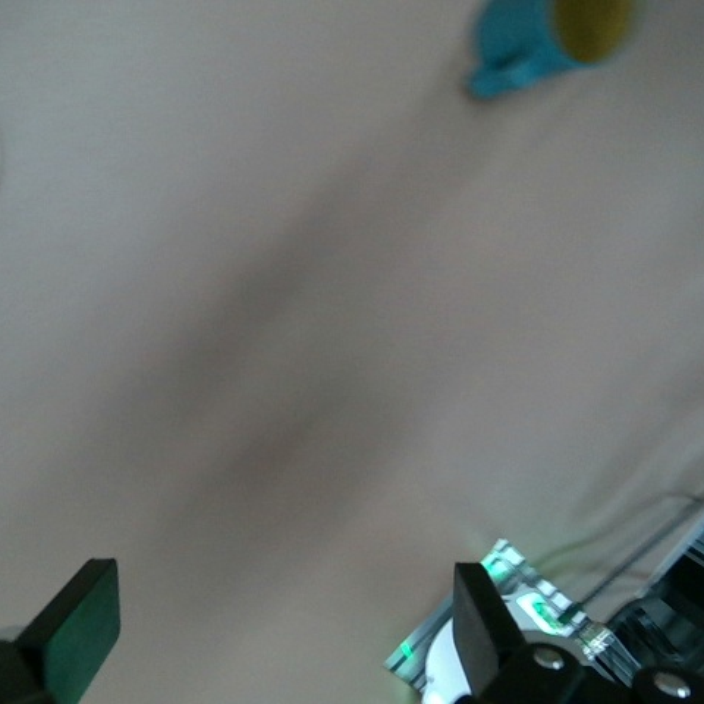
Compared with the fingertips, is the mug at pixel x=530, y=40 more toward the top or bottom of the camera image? top
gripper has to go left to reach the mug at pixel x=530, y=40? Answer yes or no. no
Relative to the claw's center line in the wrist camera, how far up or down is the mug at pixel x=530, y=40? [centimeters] up: 27.0 cm
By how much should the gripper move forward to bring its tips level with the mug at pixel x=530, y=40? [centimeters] 26.8 cm
